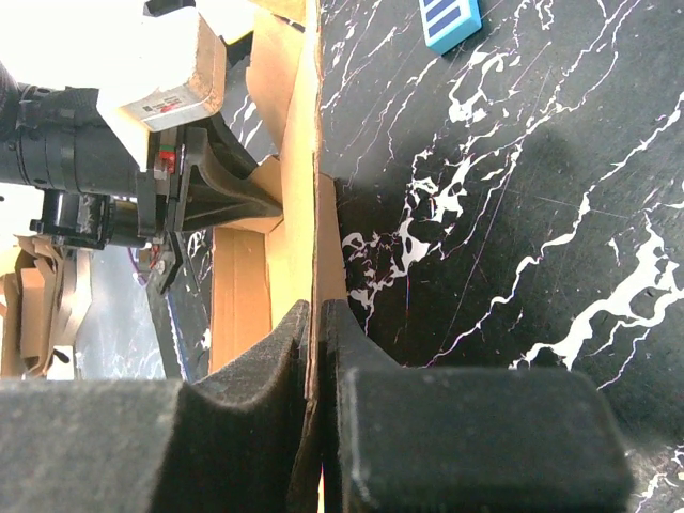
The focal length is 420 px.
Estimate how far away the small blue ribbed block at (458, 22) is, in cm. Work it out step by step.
Real size ≈ 3.3 cm
Edges: (423, 28), (480, 19)
Apparent size = sqrt((480 - 423)^2 + (28 - 19)^2) = 58 px
Depth = focal length * real size / apparent size = 420 * 3.3 / 58 = 23.9 cm
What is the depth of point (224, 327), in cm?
31.1
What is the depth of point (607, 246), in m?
0.175
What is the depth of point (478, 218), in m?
0.222
